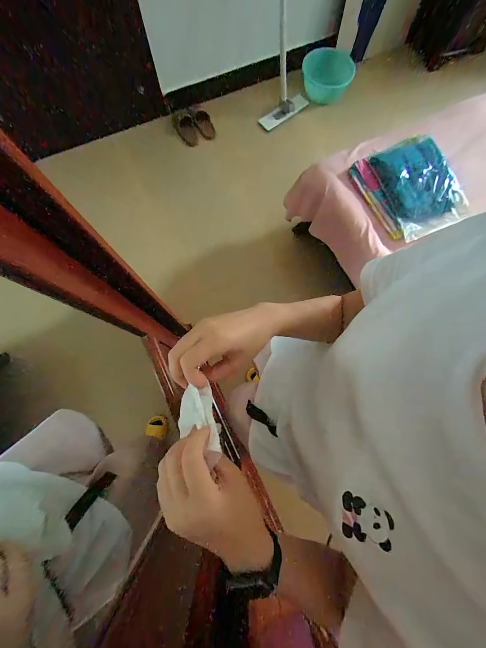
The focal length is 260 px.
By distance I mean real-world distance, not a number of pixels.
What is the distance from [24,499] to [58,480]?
5.9 cm

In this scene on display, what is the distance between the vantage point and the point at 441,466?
193 mm

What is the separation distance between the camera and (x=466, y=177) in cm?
109.2

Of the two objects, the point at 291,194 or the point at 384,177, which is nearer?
the point at 384,177

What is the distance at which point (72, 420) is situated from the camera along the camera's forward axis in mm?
709

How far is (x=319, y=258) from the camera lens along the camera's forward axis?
1.140m

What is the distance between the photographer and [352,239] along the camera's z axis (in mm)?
1036

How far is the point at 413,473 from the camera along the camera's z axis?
0.207 metres

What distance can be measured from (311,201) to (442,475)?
1223 millimetres

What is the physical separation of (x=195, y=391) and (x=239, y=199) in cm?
136.0

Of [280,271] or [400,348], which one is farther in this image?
[280,271]

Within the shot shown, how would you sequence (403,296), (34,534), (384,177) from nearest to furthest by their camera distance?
1. (403,296)
2. (34,534)
3. (384,177)

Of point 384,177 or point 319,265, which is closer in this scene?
point 384,177

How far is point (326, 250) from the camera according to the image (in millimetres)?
1113

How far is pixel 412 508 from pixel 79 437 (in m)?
0.754

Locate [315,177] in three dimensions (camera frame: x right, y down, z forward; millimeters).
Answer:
(295, -593, 1061)

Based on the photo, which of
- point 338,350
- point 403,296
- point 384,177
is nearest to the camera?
point 403,296

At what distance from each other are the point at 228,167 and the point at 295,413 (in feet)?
3.516

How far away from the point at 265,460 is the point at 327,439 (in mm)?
201

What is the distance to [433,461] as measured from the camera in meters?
0.199

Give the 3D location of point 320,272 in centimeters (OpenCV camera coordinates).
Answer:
(34.9, -23.2, 118.3)

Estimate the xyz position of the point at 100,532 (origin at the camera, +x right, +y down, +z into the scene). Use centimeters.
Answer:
(-25.3, 37.2, 46.6)

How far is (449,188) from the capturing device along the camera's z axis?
902 mm
